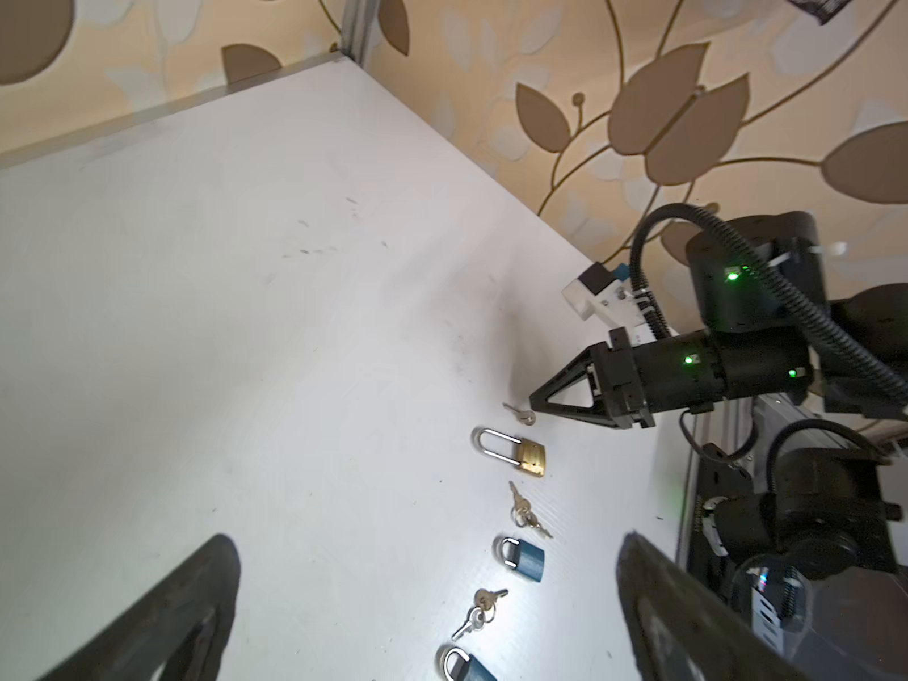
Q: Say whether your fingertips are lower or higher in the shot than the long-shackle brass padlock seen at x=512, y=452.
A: In the shot, the fingertips appear lower than the long-shackle brass padlock seen at x=512, y=452.
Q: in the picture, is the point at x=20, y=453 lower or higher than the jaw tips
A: In the picture, the point at x=20, y=453 appears higher than the jaw tips.
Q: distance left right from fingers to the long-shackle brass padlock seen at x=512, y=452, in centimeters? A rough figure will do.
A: 9 cm right or so.
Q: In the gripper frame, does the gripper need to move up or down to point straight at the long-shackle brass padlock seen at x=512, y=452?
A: Move down.
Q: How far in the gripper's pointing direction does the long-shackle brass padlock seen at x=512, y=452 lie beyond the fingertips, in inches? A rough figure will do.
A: Approx. 9 in.
